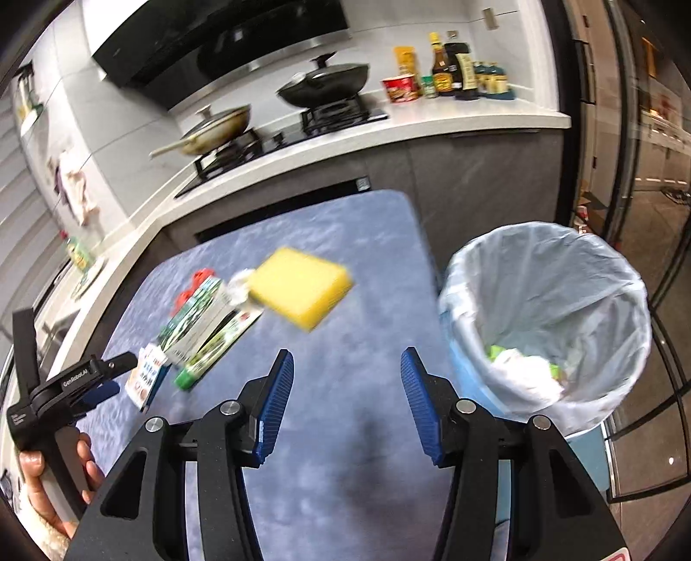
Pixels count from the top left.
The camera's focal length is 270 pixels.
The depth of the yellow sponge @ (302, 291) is 28 centimetres.
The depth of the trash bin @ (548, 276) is 31 centimetres.
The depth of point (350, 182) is 67 centimetres.
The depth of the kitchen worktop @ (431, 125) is 53 centimetres.
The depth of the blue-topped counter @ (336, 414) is 21 centimetres.
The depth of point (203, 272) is 36 centimetres.
